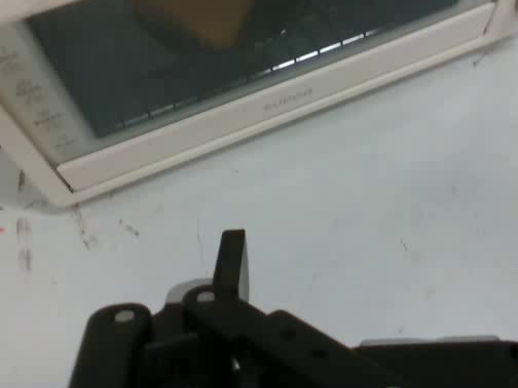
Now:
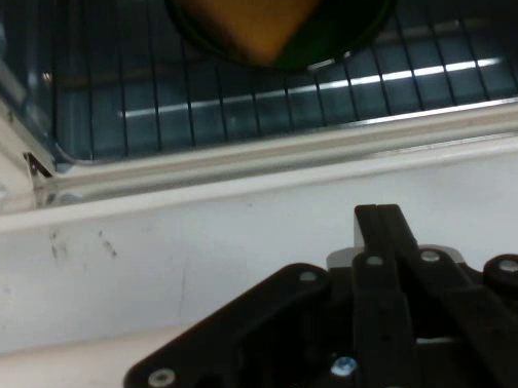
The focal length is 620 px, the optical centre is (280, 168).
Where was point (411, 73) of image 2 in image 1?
[339, 43]
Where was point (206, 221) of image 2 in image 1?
[205, 191]
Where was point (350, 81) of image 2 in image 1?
[293, 59]
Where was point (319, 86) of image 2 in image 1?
[269, 68]
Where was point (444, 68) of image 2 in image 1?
[363, 34]
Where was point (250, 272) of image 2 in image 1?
[251, 220]
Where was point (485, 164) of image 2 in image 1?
[412, 100]
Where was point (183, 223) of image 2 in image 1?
[187, 197]
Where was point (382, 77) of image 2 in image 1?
[317, 50]
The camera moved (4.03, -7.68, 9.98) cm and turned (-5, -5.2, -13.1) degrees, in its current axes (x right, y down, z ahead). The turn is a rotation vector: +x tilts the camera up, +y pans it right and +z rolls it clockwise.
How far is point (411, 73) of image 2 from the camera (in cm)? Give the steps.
Same point in image 1: (339, 43)
Lens distortion: small
Without the rotation = (339, 43) rotated by (5, 5.2, 13.1) degrees = (432, 8)
Shift in y = 8 - 73 = -65 px
Pixels from centre = 8 - 168 = -160 px
Depth = (focal length × move down - pixels from centre × move ahead) / shift = (620 × (-7.68) - (-160) × 9.98) / (-65) = (-4761.6 - (-1596.8)) / (-65) = -3164.8 / (-65) = 48.7 cm
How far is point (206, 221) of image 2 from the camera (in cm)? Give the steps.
Same point in image 1: (205, 191)
Lens distortion: small
Without the rotation = (205, 191) rotated by (5, 5.2, 13.1) degrees = (264, 126)
Shift in y = 126 - 221 = -95 px
Pixels from centre = 126 - 168 = -42 px
Depth = (focal length × move down - pixels from centre × move ahead) / shift = (620 × (-7.68) - (-42) × 9.98) / (-95) = (-4761.6 - (-419.16)) / (-95) = -4342.44 / (-95) = 45.7 cm
